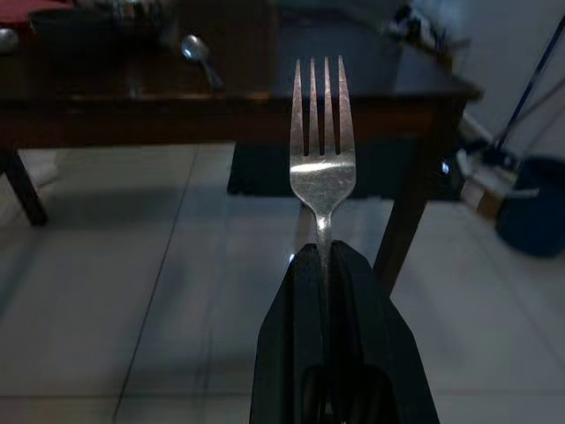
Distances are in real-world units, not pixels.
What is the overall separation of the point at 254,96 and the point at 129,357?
781 mm

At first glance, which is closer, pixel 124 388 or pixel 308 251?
pixel 308 251

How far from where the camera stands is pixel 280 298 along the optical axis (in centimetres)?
8.6

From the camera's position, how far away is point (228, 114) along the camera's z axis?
0.463 metres

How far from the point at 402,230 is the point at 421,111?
0.856ft

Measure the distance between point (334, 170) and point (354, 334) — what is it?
0.062 metres

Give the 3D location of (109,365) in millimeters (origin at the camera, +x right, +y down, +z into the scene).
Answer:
(-435, 393, 907)

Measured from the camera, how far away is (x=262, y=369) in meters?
0.069

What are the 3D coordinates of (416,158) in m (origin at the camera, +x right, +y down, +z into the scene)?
(0.218, -0.082, 0.590)

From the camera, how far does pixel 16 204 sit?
50.47 inches

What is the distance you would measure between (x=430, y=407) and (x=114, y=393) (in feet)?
3.255

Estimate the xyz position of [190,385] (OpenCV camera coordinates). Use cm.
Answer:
(-22.7, 43.3, 88.4)

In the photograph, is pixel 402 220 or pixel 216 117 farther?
pixel 402 220

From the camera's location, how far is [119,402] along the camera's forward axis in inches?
33.37

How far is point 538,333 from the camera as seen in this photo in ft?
3.394

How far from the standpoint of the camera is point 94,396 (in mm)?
858

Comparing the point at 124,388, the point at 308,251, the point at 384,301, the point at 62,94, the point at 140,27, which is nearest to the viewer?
the point at 384,301

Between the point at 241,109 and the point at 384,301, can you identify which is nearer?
the point at 384,301

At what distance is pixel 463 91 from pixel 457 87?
1.2 cm

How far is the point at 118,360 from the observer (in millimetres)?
915

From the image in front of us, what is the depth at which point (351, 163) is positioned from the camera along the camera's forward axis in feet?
0.405

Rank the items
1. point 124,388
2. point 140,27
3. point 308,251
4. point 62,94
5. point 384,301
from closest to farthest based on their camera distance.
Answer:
point 384,301, point 308,251, point 62,94, point 140,27, point 124,388

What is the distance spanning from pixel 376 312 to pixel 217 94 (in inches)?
16.72
